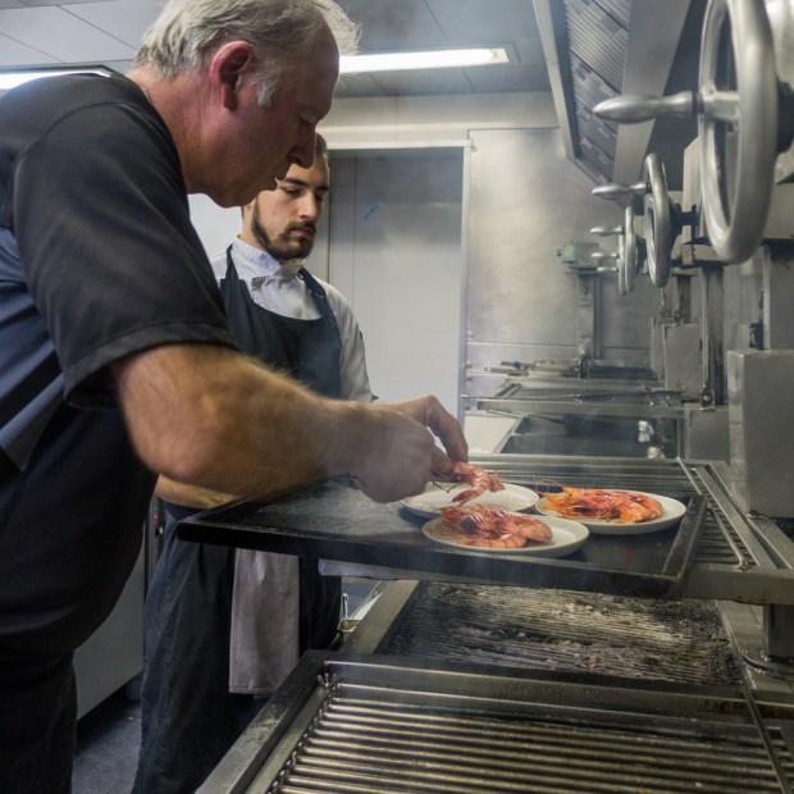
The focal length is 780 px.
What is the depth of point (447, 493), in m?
1.318
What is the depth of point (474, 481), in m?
1.418
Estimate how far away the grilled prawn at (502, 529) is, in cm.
108.8
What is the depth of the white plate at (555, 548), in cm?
104.2
